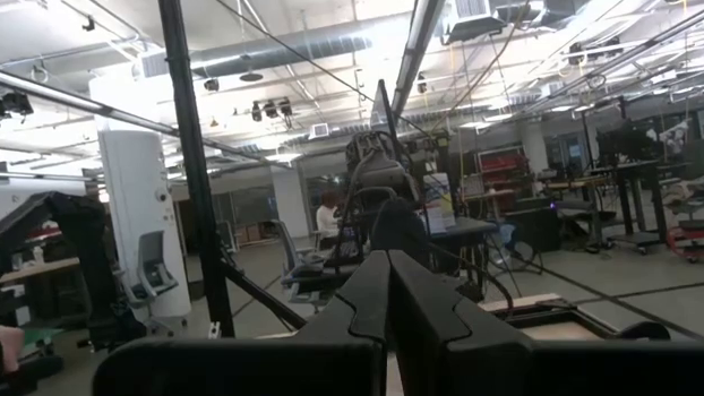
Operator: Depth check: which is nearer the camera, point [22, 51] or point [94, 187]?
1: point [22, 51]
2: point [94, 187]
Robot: 1: point [22, 51]
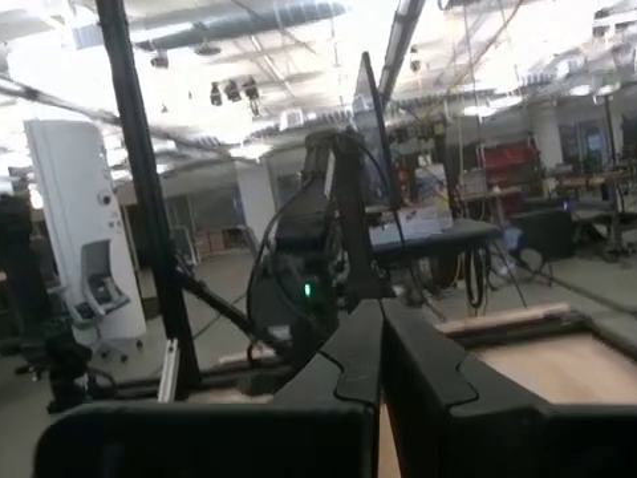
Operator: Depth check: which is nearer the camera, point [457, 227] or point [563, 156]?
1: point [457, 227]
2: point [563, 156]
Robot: 1: point [457, 227]
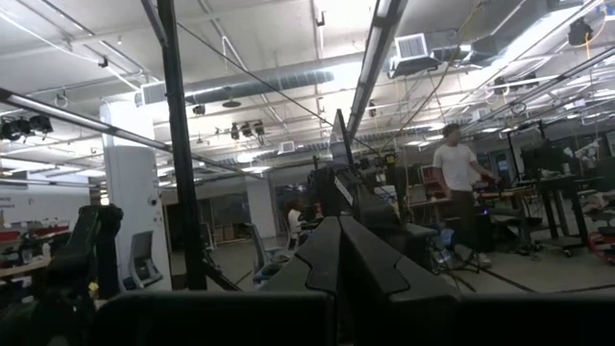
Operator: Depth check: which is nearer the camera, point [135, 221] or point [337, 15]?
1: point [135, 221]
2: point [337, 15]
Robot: 2: point [337, 15]
